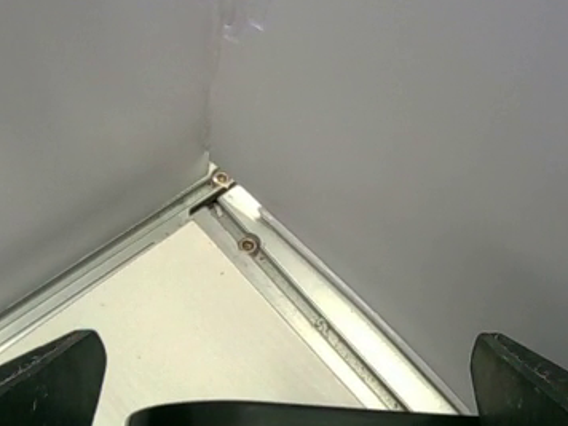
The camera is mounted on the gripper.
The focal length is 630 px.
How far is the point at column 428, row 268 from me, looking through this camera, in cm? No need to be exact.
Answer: ~29 centimetres.
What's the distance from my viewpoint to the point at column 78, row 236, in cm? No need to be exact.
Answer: ~34 centimetres.
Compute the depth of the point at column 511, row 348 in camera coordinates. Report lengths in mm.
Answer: ~124 millimetres.
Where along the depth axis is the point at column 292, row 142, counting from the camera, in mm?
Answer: ~314 millimetres.
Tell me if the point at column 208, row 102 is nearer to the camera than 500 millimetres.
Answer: Yes.
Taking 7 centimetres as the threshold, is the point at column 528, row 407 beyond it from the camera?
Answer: Yes.
